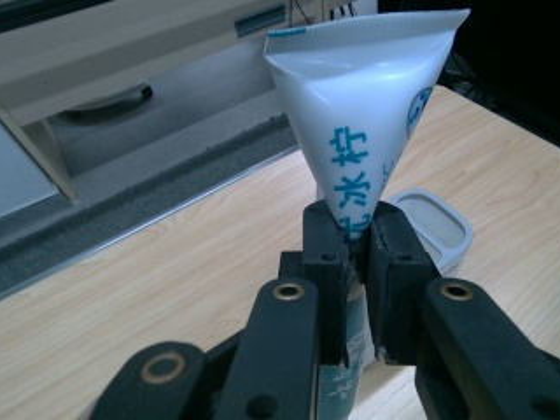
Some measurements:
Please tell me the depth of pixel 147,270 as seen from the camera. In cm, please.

45.9cm

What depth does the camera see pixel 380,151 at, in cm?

8.1cm

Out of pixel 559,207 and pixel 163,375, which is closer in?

pixel 163,375

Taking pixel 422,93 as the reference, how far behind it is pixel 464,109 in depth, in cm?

50.0cm

